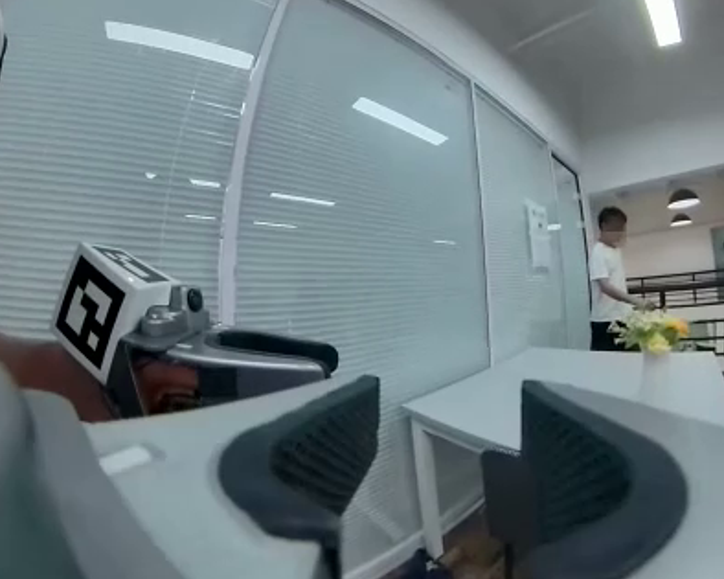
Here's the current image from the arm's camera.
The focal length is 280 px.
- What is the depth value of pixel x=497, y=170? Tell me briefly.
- Seen from the camera, pixel x=497, y=170 lies at a depth of 56.1 in.
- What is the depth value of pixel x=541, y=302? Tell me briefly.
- Seen from the camera, pixel x=541, y=302 lies at a depth of 64.4 in.
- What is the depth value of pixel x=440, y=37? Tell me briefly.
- Seen from the camera, pixel x=440, y=37 lies at a depth of 48.6 in.
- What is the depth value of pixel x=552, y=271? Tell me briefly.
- Seen from the camera, pixel x=552, y=271 lies at a depth of 68.9 in.
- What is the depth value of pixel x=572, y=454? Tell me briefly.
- Seen from the camera, pixel x=572, y=454 lies at a depth of 2.3 in.
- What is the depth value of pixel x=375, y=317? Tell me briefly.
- Seen from the camera, pixel x=375, y=317 lies at a depth of 39.7 in.
